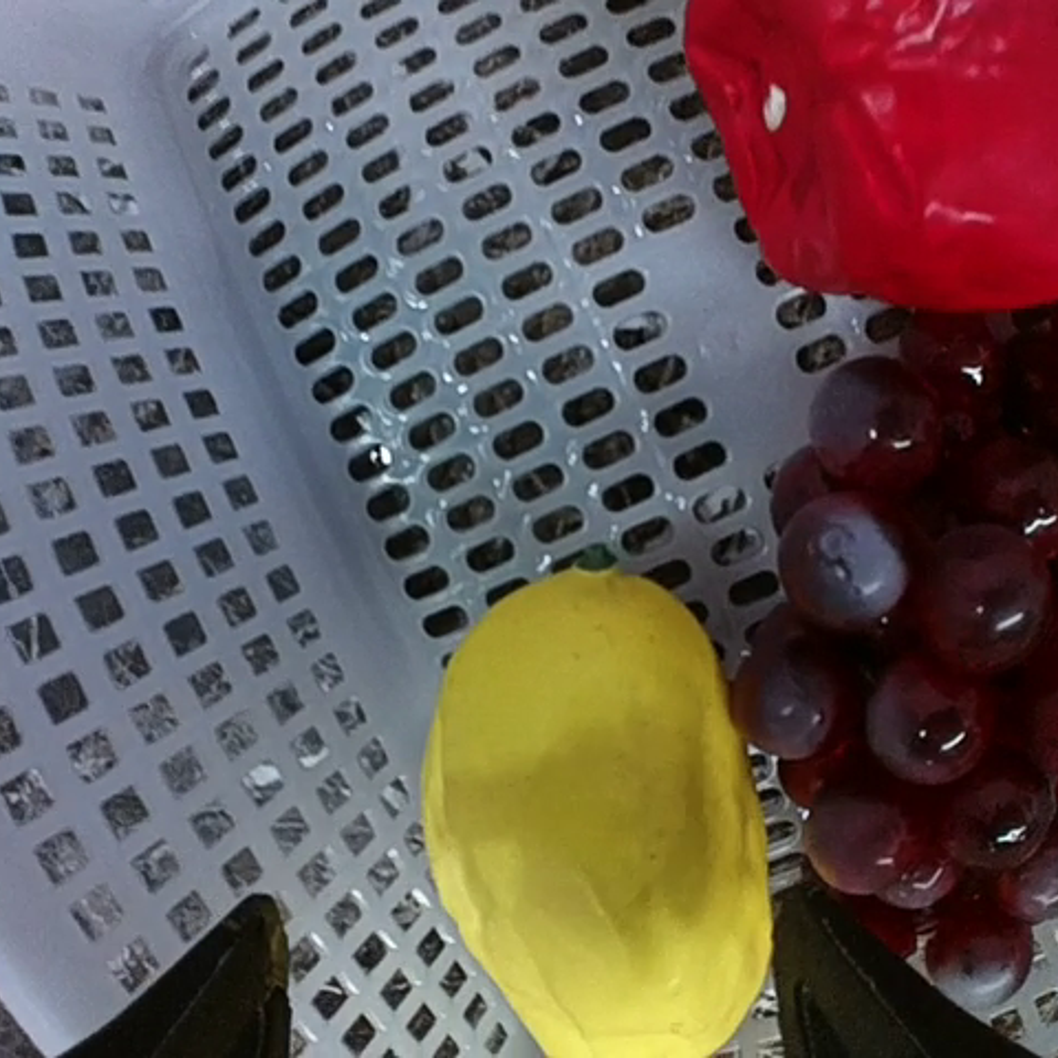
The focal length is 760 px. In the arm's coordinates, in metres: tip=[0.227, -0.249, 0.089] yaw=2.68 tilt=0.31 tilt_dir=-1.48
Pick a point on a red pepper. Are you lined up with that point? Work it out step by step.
Red pepper: pixel (955, 155)
Spot straight below the gripper: (554, 857)
Error right in the picture ≈ 0.053 m
Error up in the picture ≈ 0.100 m
Picture right, in the arm's axes = (cos(yaw), sin(yaw)) = (cos(2.68), sin(2.68)) = (-0.895, 0.445)
Picture up, in the arm's axes = (-sin(yaw), cos(yaw)) = (-0.445, -0.895)
Move = error right * picture right + error up * picture up = 0.053 * (-0.895, 0.445) + 0.100 * (-0.445, -0.895) = (-0.092, -0.066) m
Target = tip + move = (0.227, -0.249) + (-0.092, -0.066) = (0.135, -0.315) m
Length of the move = sqrt((-0.092)^2 + (-0.066)^2) = 0.113 m
Lined up (within 0.02 m)? 0.113 >= 0.02, so no
